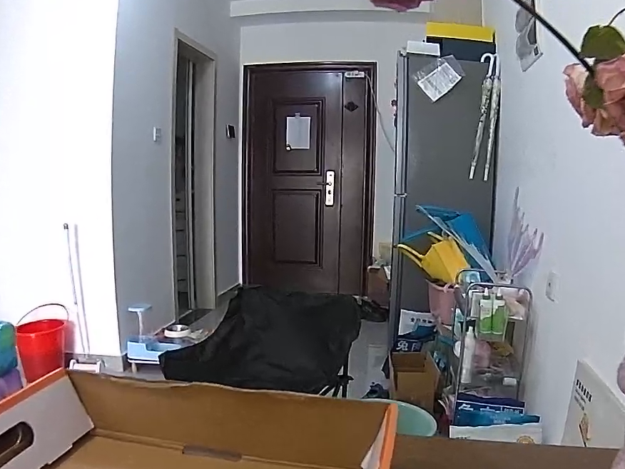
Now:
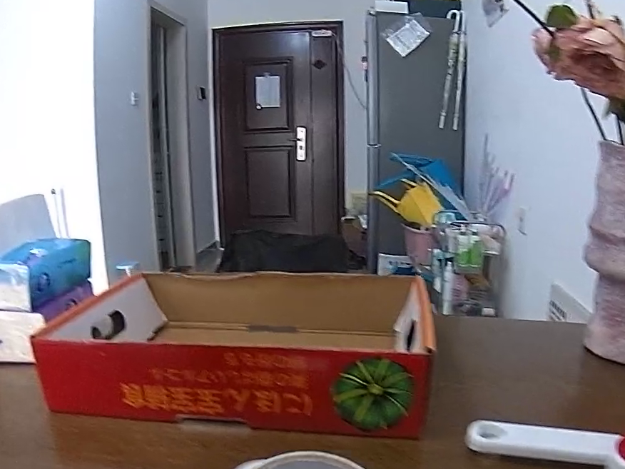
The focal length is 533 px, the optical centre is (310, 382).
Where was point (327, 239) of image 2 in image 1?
[340, 299]
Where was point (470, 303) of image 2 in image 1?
[491, 371]
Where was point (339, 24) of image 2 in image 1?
[373, 66]
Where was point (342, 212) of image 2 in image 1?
[369, 261]
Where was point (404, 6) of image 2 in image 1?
[436, 48]
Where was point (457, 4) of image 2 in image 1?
[491, 47]
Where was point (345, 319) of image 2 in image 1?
[299, 449]
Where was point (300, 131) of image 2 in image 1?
[330, 175]
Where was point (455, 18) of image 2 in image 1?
[489, 62]
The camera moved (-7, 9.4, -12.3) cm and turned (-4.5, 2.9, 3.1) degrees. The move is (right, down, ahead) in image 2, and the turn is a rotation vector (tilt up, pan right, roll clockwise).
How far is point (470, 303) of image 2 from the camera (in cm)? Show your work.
Match in image 1: (491, 371)
Lens distortion: too large to triangulate
Depth ≈ 205.5 cm
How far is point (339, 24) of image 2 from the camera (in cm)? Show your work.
Match in image 1: (373, 66)
Lens distortion: too large to triangulate
Depth ≈ 387.1 cm
